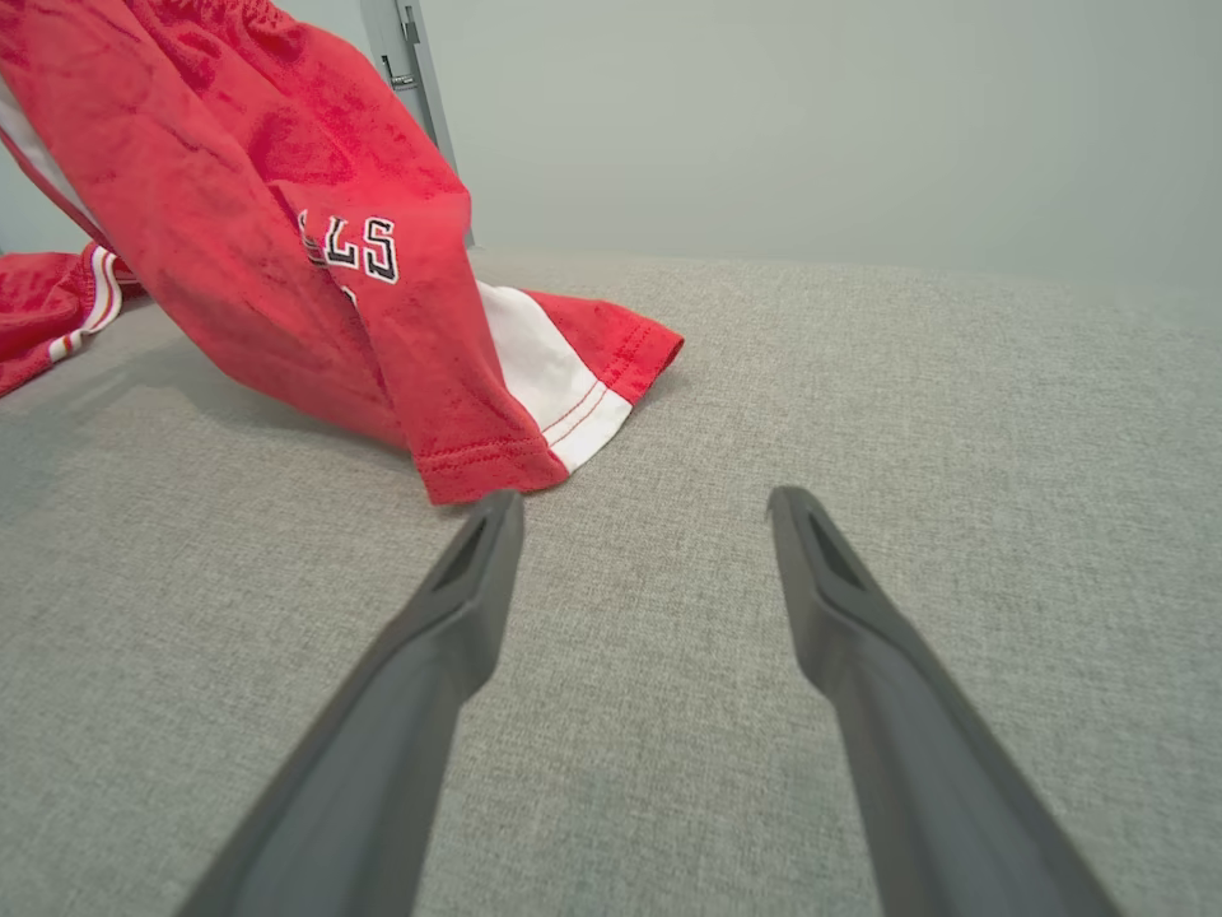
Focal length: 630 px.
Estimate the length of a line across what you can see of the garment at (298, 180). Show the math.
Real size ≈ 12.1 cm
Endpoints: (174, 321), (384, 84)
Size in the image = √((384 − 174)² + (321 − 84)²) = 317 px
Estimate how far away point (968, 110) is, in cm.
54.6
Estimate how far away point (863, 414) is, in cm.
22.9
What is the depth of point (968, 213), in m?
0.597
